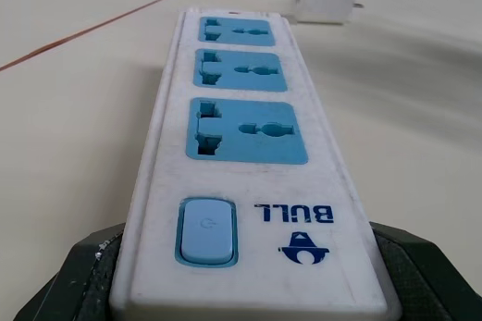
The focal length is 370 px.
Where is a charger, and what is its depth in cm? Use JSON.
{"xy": [252, 273], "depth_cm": 7.2}
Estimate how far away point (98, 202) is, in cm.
12.8
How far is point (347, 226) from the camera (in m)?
0.08
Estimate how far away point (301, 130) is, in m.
0.11
